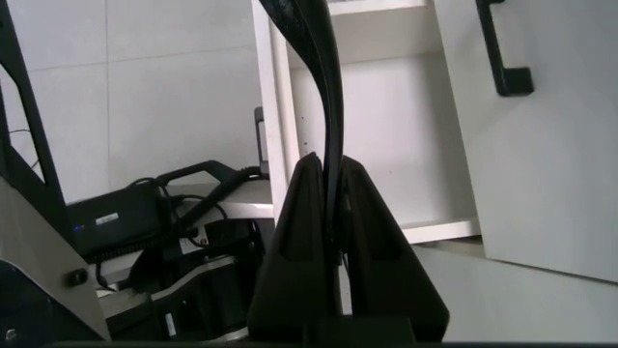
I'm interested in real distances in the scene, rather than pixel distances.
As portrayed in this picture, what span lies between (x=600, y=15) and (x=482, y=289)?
271mm

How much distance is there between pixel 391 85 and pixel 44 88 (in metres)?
1.055

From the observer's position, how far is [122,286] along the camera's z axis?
0.630 m

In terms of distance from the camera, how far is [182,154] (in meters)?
0.903

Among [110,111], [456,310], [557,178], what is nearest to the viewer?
[557,178]

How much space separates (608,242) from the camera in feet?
0.621

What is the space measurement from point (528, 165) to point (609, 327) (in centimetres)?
11.7

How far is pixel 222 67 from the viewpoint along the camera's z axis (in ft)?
3.061

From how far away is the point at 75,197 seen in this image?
2.967 feet

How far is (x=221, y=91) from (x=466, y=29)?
29.25 inches

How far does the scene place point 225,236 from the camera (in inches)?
26.13

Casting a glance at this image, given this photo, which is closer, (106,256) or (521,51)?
(521,51)

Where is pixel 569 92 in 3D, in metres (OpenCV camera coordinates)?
(0.173, -0.054, 0.204)

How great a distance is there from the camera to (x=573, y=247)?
0.216 metres

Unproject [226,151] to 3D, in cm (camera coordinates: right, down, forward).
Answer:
(-22.8, -6.6, 89.5)

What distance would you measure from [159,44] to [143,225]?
63.6 cm

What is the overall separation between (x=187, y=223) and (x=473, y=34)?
0.568 meters

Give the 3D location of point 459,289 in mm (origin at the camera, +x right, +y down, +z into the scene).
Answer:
(193, 145, 393)

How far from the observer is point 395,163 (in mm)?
513

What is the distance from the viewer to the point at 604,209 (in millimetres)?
189

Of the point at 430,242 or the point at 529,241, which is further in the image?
the point at 430,242

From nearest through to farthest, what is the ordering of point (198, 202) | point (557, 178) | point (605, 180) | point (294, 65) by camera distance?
point (605, 180) → point (557, 178) → point (294, 65) → point (198, 202)

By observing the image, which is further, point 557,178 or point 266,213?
point 266,213
